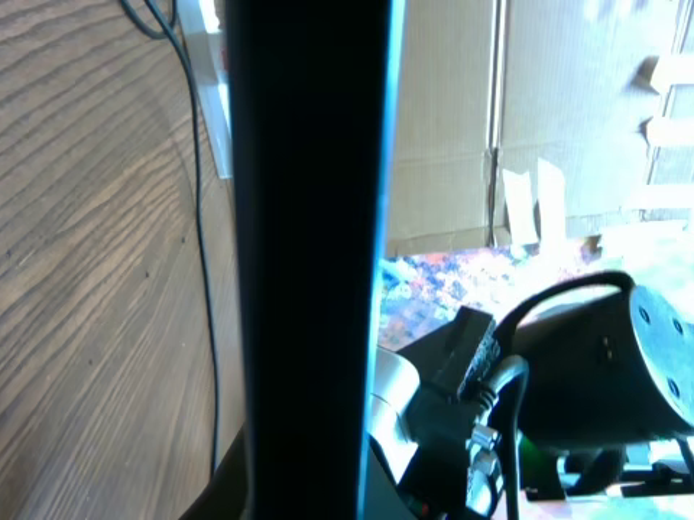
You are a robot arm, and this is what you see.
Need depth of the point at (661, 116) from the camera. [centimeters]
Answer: 93 cm
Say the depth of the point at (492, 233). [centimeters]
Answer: 106 cm
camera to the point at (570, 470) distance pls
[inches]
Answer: 10 in
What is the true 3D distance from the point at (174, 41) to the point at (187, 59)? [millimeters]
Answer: 24 mm
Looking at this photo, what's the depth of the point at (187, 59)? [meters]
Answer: 0.42 m
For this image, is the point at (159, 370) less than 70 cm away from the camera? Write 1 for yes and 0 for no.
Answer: 1
